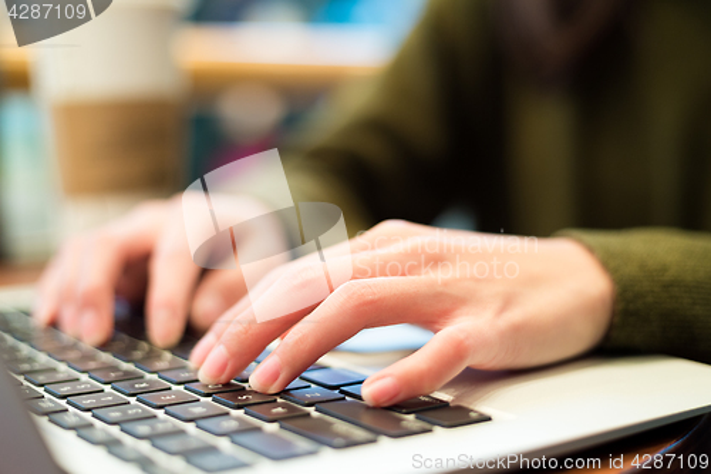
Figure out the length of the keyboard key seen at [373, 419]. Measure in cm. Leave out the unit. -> 2.4
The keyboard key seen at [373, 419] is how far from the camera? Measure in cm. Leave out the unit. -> 19.8
